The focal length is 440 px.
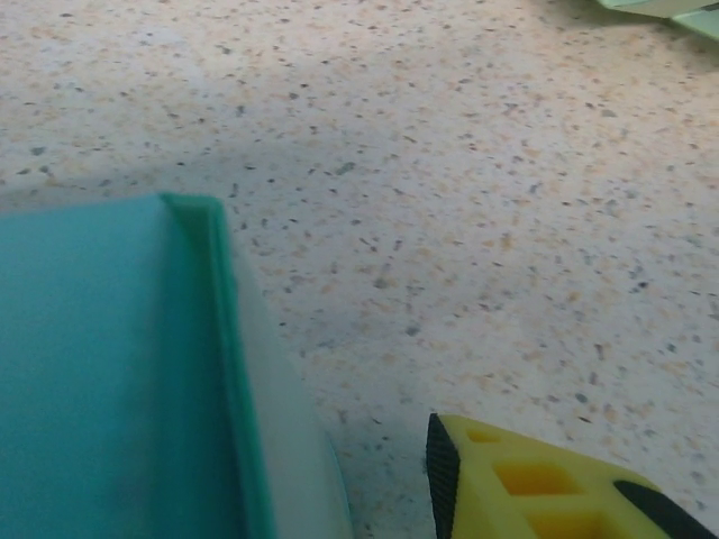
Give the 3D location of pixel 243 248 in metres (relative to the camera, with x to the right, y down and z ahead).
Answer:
(-0.037, -0.008, 0.140)

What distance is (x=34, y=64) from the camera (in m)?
0.169

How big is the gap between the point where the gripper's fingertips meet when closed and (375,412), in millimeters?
28

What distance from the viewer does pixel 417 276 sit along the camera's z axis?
0.137 metres

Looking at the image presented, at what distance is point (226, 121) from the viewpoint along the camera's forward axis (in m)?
0.160

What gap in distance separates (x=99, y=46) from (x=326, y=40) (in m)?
0.090

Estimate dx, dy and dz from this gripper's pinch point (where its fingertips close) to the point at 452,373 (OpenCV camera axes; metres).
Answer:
(0.025, -0.006, 0.033)

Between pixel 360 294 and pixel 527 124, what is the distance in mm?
91

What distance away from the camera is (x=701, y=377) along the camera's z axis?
126mm

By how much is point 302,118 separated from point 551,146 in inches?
3.56

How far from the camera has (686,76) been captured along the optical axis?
0.172 m

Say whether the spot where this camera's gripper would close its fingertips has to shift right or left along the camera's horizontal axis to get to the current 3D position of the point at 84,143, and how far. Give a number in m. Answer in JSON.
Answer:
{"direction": "left", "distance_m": 0.100}

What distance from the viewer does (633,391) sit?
0.124 meters

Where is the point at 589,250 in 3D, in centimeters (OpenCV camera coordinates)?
(7.4, -0.7, 14.1)

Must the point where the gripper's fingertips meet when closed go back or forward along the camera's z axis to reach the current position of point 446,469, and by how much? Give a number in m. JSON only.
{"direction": "back", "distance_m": 0.017}

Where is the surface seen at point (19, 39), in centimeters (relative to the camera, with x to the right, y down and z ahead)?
(-13.6, -9.4, 17.4)

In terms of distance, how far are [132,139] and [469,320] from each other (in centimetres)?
13.2

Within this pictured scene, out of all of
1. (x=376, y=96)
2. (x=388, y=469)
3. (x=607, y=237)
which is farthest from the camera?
(x=376, y=96)

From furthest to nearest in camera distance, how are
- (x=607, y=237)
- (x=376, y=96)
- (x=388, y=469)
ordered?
(x=376, y=96)
(x=607, y=237)
(x=388, y=469)

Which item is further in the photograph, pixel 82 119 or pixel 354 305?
pixel 82 119

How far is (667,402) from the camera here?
4.85 inches

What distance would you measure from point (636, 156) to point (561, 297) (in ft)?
0.214

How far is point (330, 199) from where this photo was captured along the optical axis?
0.484 feet

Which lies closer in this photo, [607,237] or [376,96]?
[607,237]

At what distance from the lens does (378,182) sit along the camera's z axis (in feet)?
0.493

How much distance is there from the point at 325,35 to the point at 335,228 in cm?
8.9

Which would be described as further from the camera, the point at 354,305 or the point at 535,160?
the point at 535,160
